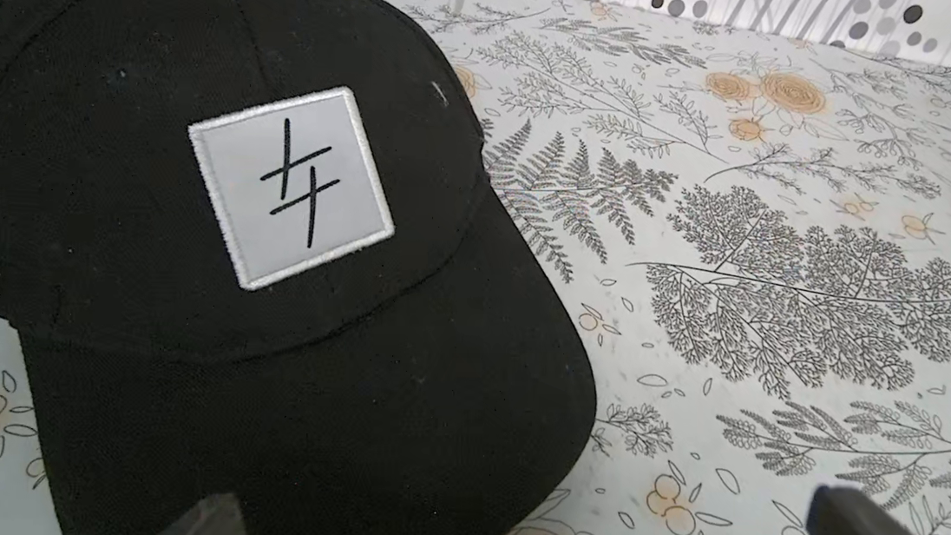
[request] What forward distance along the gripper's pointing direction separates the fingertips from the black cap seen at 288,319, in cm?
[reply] 8.1 cm or so.
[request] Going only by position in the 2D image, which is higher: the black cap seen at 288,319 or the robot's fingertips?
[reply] The black cap seen at 288,319 is higher in the 2D image.
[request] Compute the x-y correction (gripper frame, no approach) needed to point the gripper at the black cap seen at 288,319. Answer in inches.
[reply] Move the gripper 2.8 in left and 1.1 in down.
